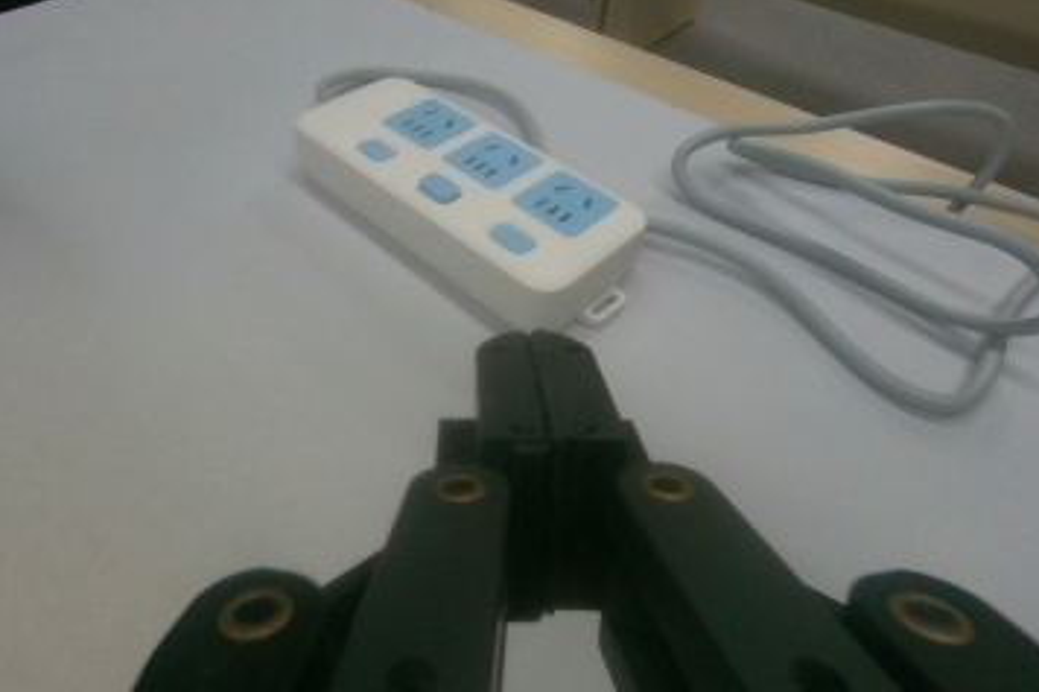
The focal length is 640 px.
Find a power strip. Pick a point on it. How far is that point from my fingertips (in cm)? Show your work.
Where the fingertips would meet: pixel (521, 378), depth ≈ 11.2 cm
Power strip: pixel (509, 223), depth ≈ 25.6 cm
Ahead = object depth − fingertip depth = 25.6 − 11.2 = 14.4 cm
Right of the fingertips ≈ 0.6 cm
Down from the fingertips ≈ -5.4 cm
Straight-line distance = √(ahead² + right² + down²) = √(14.4² + 0.6² + (-5.4)²) = 15.4 cm
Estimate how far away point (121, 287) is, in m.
0.267
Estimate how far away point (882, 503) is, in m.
0.215
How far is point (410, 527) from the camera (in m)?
0.066
